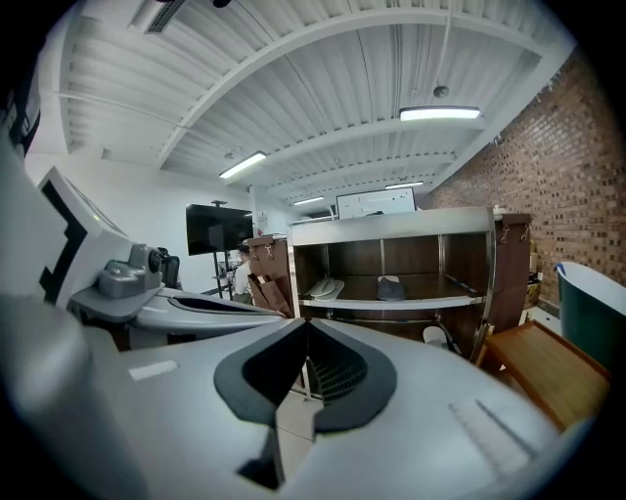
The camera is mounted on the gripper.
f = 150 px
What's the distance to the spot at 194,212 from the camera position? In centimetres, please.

176.5 cm

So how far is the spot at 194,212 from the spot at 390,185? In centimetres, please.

527.1 cm

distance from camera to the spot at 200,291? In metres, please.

2.689 m

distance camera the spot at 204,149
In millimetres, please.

2121 mm

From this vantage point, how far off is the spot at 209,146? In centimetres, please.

209.6 cm

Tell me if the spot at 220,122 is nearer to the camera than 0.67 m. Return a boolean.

false

